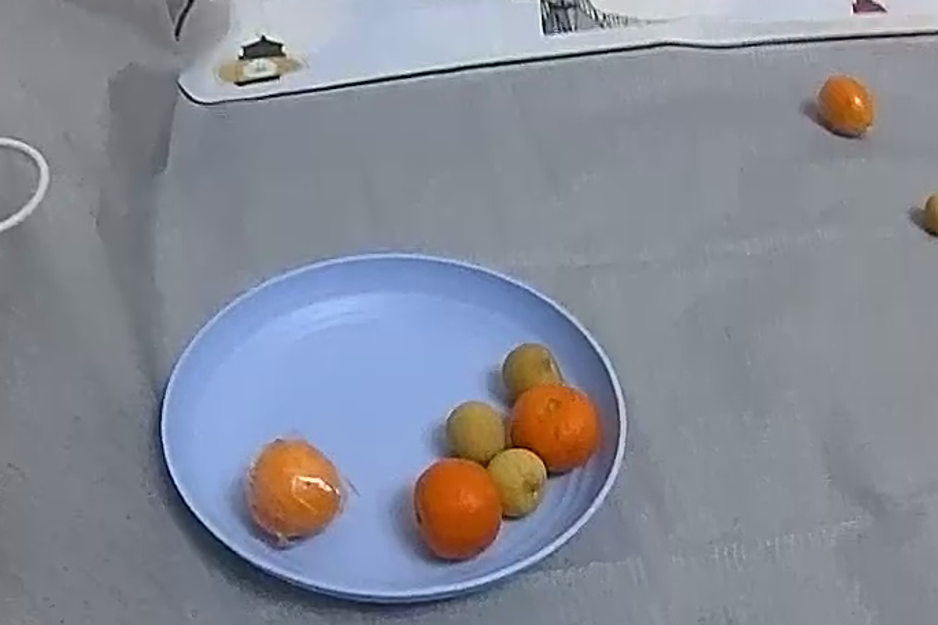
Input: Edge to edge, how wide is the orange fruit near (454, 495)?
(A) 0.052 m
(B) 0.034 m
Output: (B)
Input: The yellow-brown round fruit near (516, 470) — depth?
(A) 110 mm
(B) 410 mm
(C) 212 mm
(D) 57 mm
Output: (B)
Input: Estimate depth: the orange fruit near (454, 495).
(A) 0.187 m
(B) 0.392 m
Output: (B)
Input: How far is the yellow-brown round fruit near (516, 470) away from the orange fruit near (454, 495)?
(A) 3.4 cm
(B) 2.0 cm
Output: (A)
